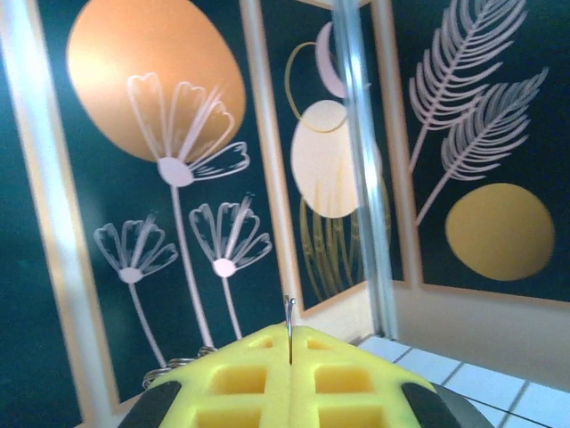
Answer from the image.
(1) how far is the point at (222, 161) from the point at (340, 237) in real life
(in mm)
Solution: 327 mm
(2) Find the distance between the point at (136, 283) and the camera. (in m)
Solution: 0.485 m
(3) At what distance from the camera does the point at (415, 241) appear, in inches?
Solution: 30.0 in
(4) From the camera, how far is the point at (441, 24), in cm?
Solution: 64.2 cm
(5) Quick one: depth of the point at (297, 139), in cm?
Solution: 69.3 cm
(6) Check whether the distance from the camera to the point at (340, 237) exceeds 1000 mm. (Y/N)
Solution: N
